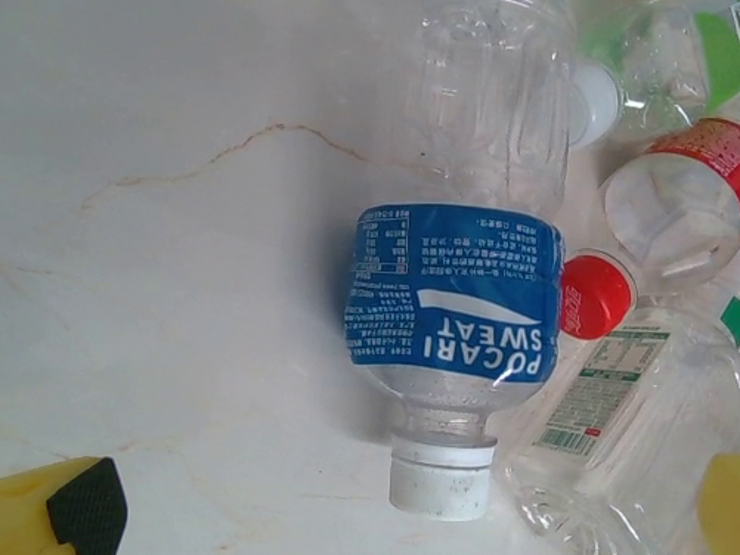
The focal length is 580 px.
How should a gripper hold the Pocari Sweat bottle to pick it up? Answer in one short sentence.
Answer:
Grip it gently across the sides of its body so the thin plastic isn't crushed.
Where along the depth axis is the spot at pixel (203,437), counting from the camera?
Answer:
17 centimeters, roughly.
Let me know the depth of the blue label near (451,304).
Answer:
16 centimeters, roughly.
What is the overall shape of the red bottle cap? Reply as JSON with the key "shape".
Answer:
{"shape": "round"}
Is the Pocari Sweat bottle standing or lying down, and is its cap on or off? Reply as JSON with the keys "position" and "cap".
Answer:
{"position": "lying down", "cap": "on"}
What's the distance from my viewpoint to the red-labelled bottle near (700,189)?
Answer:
Close to 23 centimeters.
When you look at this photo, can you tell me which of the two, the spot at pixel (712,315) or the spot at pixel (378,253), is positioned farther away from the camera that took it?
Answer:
The spot at pixel (712,315) is further away.
